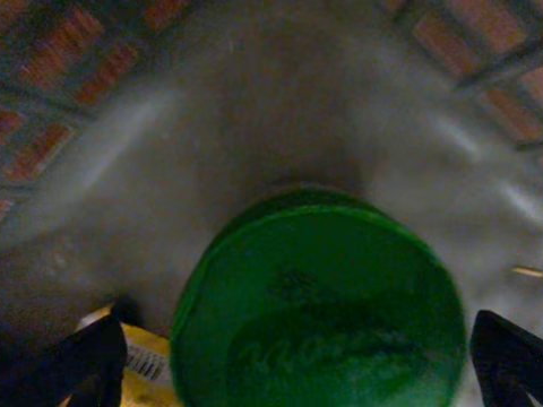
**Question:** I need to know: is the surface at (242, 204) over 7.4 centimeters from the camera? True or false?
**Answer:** true

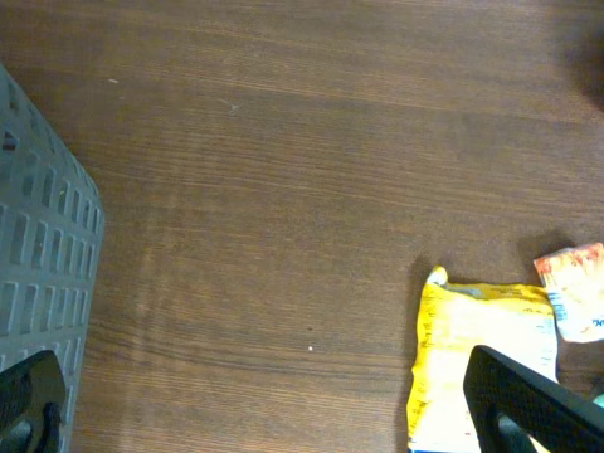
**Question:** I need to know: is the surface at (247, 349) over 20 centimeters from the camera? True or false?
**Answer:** true

